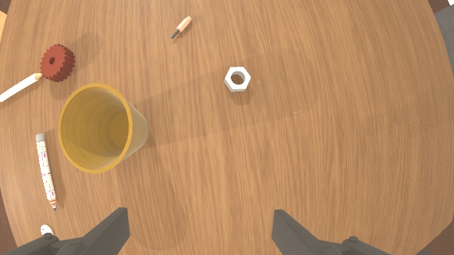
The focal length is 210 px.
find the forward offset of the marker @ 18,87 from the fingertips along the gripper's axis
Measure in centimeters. 10.7 cm
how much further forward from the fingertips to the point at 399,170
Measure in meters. 0.112 m
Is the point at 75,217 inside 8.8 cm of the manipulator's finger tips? no
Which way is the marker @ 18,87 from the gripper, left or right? left
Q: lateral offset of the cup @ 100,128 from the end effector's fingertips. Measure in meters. left: 0.111 m
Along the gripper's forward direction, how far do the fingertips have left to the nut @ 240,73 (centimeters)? 10.8 cm
